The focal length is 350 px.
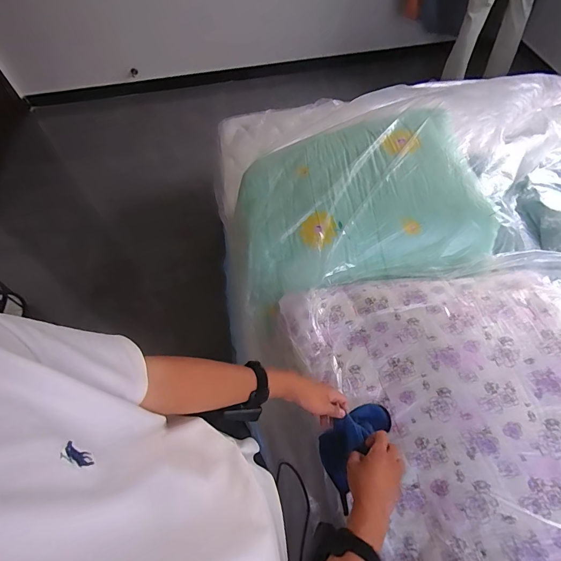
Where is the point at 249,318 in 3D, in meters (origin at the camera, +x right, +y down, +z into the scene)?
(-0.090, 0.111, 1.024)

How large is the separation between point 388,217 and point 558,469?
607 millimetres

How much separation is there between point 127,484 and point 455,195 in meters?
0.912

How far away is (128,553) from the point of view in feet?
0.760

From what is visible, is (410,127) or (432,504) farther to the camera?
(410,127)

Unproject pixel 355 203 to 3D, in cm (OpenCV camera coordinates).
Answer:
(19.7, -20.2, 91.8)

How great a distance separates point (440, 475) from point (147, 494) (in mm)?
549

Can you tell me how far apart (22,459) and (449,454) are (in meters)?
0.657

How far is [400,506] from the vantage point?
64.8cm

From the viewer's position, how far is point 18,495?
19.8cm

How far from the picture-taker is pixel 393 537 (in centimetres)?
63.5

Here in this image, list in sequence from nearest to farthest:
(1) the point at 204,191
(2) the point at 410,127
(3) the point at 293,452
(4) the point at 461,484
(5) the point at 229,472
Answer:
(5) the point at 229,472 → (4) the point at 461,484 → (3) the point at 293,452 → (2) the point at 410,127 → (1) the point at 204,191

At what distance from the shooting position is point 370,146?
99.8 cm

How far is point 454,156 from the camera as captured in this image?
0.927 metres

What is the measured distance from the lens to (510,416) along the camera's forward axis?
62.8 centimetres

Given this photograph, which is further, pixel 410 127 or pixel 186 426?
pixel 410 127

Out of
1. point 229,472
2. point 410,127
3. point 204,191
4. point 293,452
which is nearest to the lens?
point 229,472

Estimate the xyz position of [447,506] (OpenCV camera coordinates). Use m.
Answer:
(0.291, 0.395, 0.610)

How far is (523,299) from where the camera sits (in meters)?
0.766

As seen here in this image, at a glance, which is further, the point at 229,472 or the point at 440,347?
the point at 440,347

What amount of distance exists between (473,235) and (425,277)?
0.159 meters

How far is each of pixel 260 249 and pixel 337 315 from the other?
0.991 ft

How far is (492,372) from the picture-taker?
0.668 m
